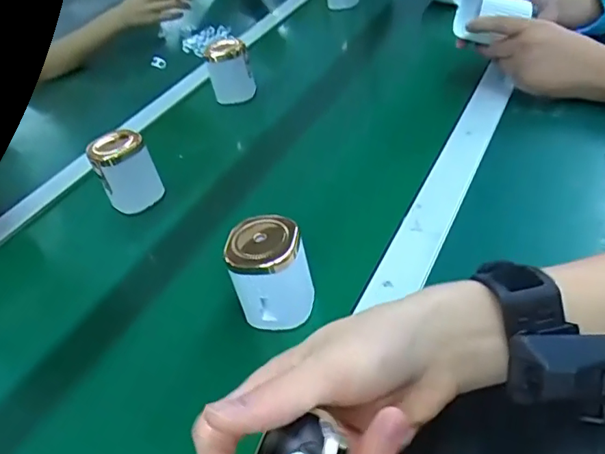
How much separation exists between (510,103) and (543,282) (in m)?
0.375

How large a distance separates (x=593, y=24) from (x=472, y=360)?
1.833ft

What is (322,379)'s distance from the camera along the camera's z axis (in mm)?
226

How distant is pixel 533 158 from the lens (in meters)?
0.525

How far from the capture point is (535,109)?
22.39 inches

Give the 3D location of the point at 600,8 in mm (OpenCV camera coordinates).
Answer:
(383, -281, 680)

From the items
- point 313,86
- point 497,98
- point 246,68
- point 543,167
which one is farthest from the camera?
point 313,86

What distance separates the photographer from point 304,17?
40.21 inches

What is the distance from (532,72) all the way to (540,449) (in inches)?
15.26

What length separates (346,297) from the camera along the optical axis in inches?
32.67

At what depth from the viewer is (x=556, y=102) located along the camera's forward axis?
1.860ft

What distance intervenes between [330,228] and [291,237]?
39.2 centimetres

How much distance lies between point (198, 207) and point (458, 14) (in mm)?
377

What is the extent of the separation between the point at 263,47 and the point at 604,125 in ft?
2.466

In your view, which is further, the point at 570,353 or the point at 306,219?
the point at 306,219

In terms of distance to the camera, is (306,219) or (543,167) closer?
(543,167)

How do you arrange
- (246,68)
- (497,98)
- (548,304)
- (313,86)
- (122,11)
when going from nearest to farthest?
(548,304) → (497,98) → (246,68) → (122,11) → (313,86)

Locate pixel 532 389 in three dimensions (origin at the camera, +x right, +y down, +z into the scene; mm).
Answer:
(102, 72, 235)

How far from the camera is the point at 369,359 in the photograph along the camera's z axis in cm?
23.4

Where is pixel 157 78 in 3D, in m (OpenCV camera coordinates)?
(-0.258, -0.263, 0.939)

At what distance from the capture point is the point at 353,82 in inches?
43.16

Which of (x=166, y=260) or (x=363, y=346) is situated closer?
(x=363, y=346)

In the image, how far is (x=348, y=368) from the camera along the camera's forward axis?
230mm
